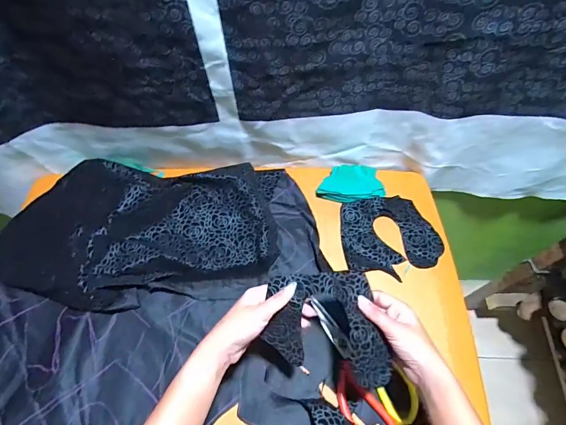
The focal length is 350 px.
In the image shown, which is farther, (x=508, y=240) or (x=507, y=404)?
(x=507, y=404)

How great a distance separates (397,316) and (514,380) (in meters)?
1.046

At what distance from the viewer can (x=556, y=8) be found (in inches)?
15.11

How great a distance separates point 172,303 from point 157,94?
1.027 feet

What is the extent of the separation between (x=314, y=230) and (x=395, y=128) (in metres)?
0.218

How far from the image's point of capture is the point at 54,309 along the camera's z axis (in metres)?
0.532

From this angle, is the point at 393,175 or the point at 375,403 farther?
the point at 393,175

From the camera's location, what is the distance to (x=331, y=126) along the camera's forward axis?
23.28 inches

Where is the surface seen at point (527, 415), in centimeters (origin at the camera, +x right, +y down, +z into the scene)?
(77.1, 63.7, 110.5)

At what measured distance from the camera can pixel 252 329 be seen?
387 millimetres

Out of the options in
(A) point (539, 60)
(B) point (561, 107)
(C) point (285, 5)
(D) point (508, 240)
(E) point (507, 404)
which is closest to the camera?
(C) point (285, 5)

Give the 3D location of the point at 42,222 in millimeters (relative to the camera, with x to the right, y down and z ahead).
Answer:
(-391, 16, 571)

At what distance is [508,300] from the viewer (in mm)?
1025

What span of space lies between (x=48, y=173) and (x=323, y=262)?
54.3 cm

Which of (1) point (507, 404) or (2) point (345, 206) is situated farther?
(1) point (507, 404)

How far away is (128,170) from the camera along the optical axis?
60.5 centimetres

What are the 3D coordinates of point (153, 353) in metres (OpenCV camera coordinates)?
(-0.189, 0.205, 0.511)

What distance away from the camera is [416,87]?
50.1 centimetres

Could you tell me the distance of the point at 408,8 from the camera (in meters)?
0.405

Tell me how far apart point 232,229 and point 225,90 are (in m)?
0.227

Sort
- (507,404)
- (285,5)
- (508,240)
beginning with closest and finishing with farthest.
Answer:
(285,5) → (508,240) → (507,404)

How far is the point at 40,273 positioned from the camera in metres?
0.551

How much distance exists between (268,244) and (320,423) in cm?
26.5
